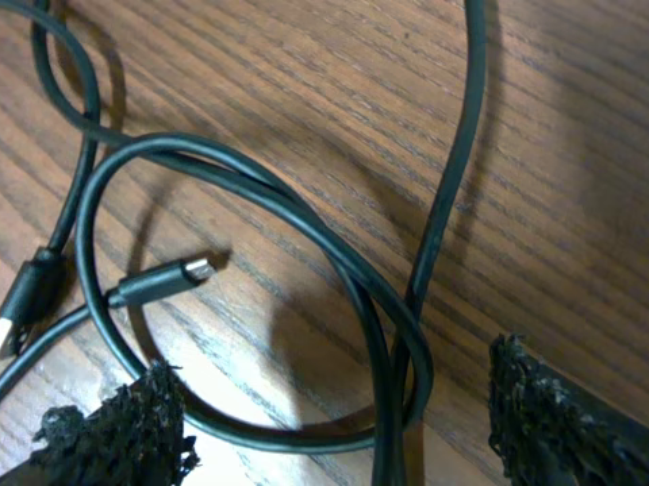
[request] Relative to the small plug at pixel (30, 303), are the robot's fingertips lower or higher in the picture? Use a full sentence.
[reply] In the picture, the robot's fingertips appear lower than the small plug at pixel (30, 303).
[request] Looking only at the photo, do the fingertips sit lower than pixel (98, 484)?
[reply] No.
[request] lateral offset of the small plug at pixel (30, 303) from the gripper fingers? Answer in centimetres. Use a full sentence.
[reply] Lining my fingers up with the small plug at pixel (30, 303) takes a sideways move of 8.7cm left.
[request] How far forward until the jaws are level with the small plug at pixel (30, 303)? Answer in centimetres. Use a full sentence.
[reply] Counting only the direction the gripper points, the small plug at pixel (30, 303) is ahead of the jaw tips by 3.9cm.
